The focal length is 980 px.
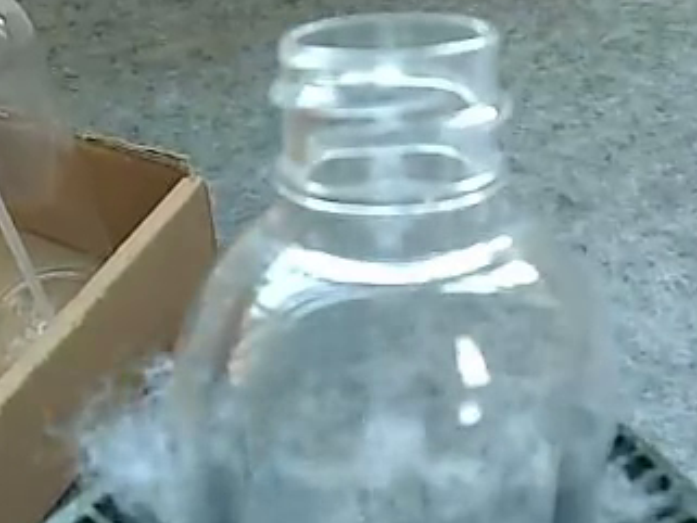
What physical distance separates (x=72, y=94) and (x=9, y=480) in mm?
179

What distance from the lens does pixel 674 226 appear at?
10.60 inches

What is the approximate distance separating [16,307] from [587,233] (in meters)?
0.15

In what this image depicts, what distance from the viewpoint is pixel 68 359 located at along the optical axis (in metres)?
0.20

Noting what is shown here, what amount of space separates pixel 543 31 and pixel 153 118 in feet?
0.45

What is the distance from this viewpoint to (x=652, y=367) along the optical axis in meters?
0.23

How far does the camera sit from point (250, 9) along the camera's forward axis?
0.37 meters

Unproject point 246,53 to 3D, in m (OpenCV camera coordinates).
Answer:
(-0.036, -0.074, 0.349)

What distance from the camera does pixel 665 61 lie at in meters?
0.33

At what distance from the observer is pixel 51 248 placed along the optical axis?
275 mm

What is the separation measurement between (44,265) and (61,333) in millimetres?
79

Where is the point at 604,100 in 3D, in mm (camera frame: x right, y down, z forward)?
(79, -50, 313)

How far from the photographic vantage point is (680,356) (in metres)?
0.24

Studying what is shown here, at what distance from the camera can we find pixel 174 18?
36.9cm

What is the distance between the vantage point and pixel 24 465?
0.20 meters

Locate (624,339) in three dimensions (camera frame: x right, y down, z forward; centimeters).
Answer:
(6.6, 1.9, 24.1)

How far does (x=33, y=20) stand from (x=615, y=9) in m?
0.21
